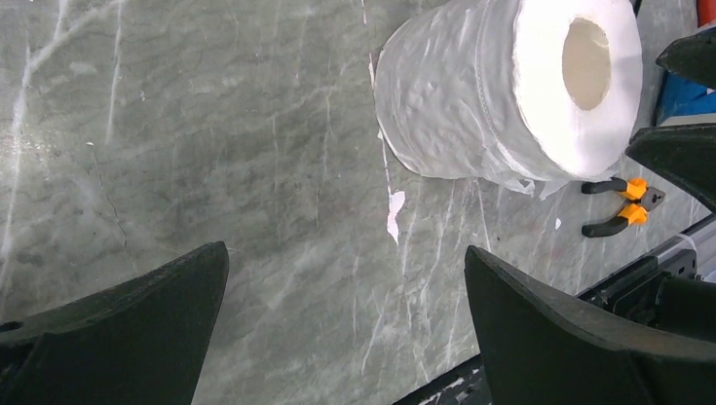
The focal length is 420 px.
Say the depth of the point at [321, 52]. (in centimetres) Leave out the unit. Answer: 23.0
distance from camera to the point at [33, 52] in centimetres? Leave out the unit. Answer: 16.3
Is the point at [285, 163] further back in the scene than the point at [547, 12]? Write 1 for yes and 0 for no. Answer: 1
